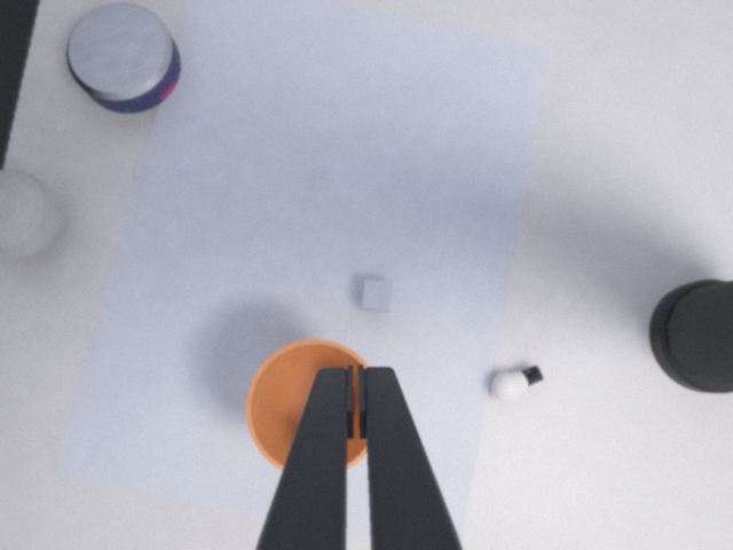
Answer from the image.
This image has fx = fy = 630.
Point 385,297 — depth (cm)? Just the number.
48.6
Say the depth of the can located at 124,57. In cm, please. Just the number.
49.9
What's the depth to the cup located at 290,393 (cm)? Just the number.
49.1
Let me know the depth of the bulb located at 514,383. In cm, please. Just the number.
47.8
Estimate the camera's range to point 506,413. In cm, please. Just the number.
49.6
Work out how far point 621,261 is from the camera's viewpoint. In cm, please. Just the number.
51.7
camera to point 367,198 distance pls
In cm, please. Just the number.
52.1
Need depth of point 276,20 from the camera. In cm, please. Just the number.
54.5
